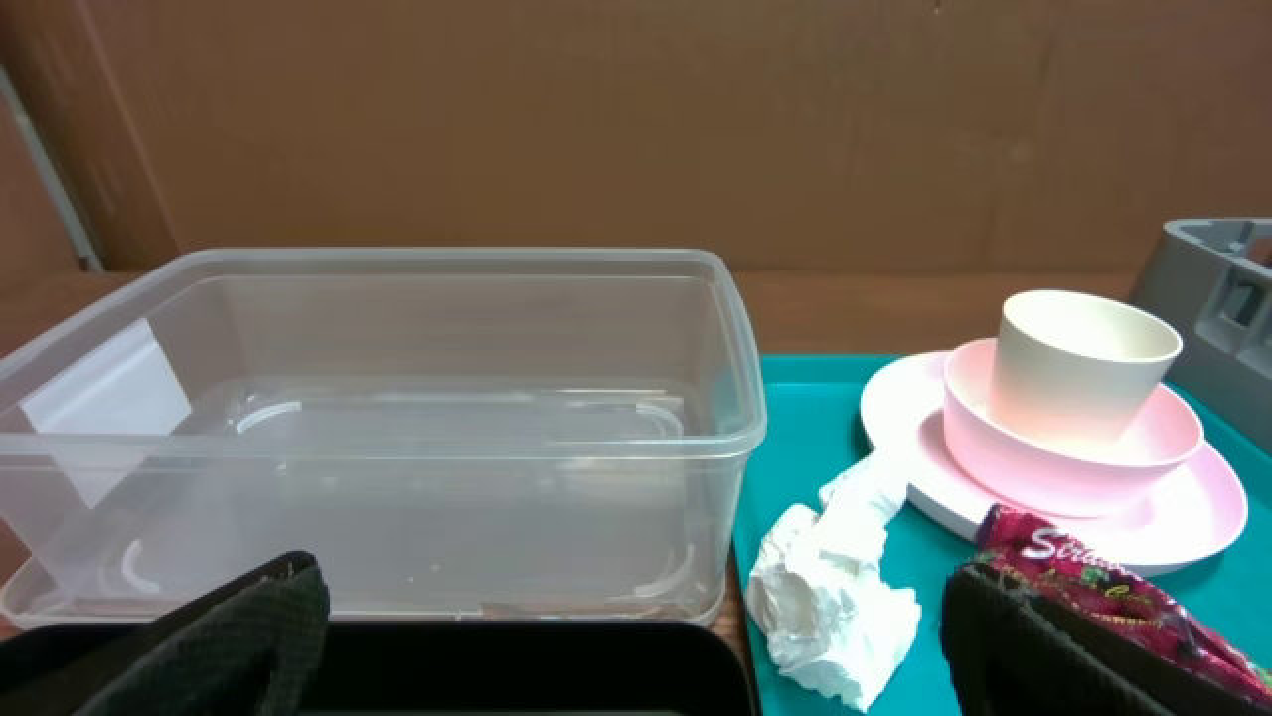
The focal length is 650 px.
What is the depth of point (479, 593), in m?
0.286
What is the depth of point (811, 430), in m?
0.396
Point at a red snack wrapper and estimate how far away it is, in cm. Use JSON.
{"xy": [1026, 545], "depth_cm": 25.0}
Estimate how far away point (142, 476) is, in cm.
24.4
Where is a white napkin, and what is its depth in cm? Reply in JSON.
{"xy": [837, 619], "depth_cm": 22.0}
